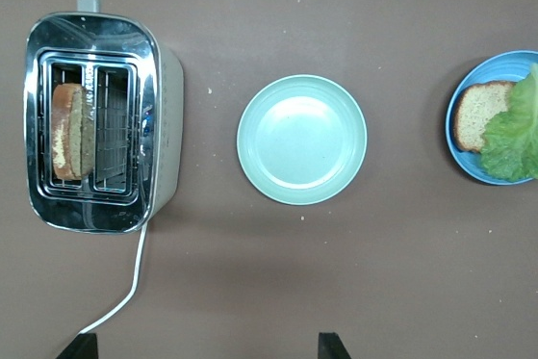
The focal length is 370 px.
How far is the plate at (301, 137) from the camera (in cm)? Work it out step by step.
Actual size ≈ 19.8 cm
Opposite edges: (301, 75), (301, 204)
Size in pixels = 204 - 75 = 129 px
Distance from the camera = focal length * actual size / size in pixels = 370 * 19.8 / 129 = 56.8 cm
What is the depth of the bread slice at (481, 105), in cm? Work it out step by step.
Actual size ≈ 10.6 cm
Opposite edges: (457, 143), (497, 81)
Size in pixels = sqrt((497 - 457)^2 + (143 - 81)^2) = 74 px
Distance from the camera = focal length * actual size / size in pixels = 370 * 10.6 / 74 = 53.0 cm
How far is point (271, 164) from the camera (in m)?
0.597
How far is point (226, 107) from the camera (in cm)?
59.0
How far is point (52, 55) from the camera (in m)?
0.404
